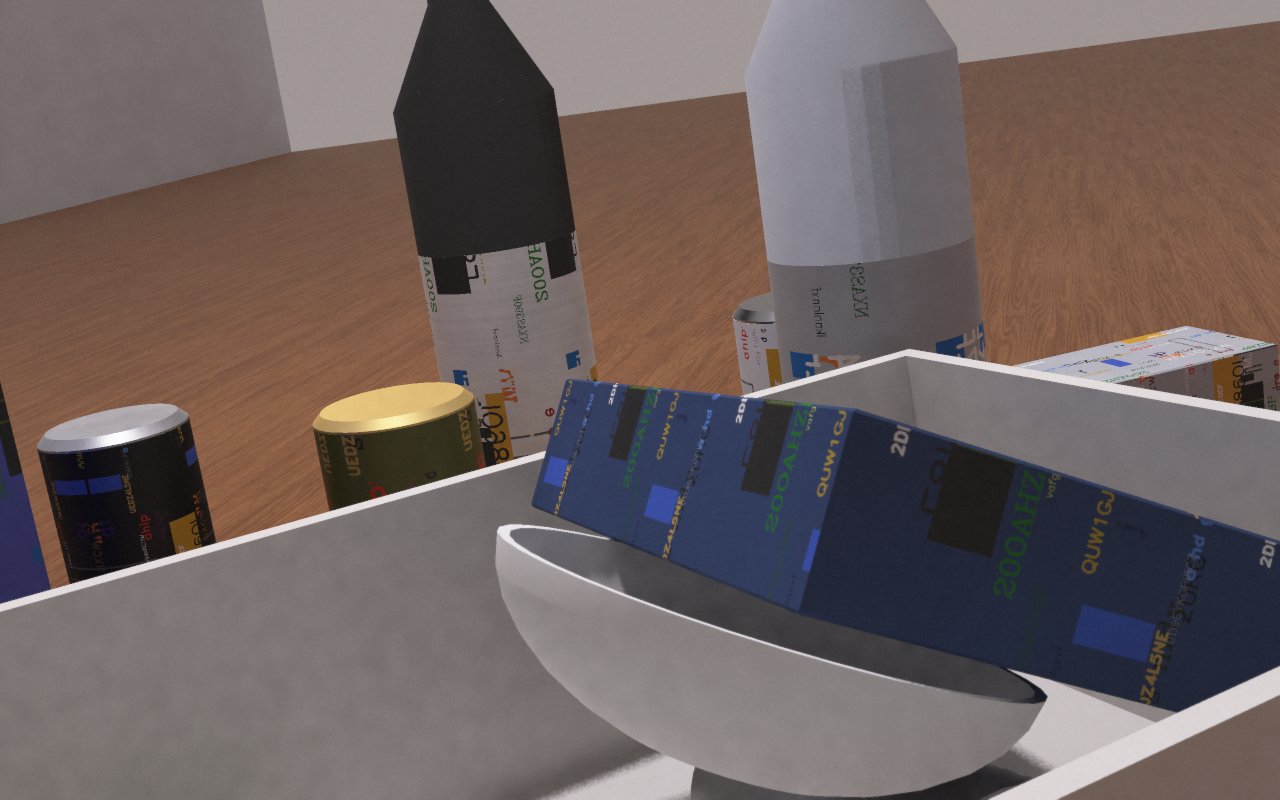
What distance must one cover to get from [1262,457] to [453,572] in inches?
10.28

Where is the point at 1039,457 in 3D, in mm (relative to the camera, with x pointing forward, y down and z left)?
(561, 21, -143)

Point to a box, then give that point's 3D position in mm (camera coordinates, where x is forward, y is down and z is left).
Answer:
(920, 539), at (326, 29, -58)

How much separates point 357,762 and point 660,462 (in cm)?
18.3

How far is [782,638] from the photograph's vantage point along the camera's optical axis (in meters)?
0.442

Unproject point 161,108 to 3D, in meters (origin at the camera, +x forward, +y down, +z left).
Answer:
(4.728, -0.877, 1.440)

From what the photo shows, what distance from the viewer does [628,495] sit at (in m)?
0.429

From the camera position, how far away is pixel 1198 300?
1.180m

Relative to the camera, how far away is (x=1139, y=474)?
520mm

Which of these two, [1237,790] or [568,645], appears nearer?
[1237,790]

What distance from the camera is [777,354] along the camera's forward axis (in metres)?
0.733

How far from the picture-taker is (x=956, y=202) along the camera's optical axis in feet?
2.094

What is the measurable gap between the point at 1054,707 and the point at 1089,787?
0.977ft

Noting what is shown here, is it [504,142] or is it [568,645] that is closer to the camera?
[568,645]

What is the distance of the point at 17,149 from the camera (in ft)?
13.343

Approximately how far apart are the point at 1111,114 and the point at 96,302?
164.7 cm

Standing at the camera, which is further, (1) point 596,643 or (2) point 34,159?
(2) point 34,159

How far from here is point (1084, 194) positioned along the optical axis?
1792 millimetres
